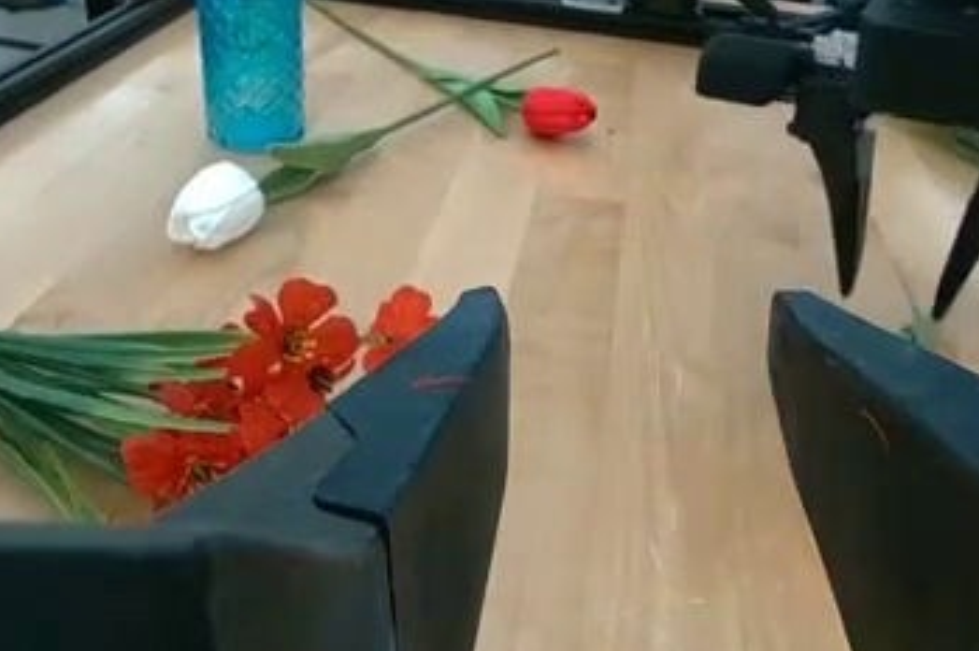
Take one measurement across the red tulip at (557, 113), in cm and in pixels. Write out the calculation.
Actual size ≈ 4.5 cm
Opposite edges: (523, 113), (596, 113)
Apparent size = 596 − 523 = 73 px
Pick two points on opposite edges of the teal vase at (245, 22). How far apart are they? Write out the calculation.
Actual size ≈ 5.3 cm
Opposite edges: (201, 23), (302, 21)
Apparent size = √((302 − 201)² + (23 − 21)²) = 101 px
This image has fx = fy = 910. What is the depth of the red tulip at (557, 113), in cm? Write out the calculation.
Distance = focal length × actual size / apparent size = 910 × 4.5 / 73 = 56.1 cm
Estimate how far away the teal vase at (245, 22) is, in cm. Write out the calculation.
Distance = focal length × actual size / apparent size = 910 × 5.3 / 101 = 47.8 cm
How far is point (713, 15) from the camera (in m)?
0.779
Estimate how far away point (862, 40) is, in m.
0.323
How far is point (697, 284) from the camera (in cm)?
43.6
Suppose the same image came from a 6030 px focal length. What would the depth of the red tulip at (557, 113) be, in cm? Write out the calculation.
Distance = focal length × actual size / apparent size = 6030 × 4.5 / 73 = 371.7 cm
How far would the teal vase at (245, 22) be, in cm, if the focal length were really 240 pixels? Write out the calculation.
Distance = focal length × actual size / apparent size = 240 × 5.3 / 101 = 12.6 cm
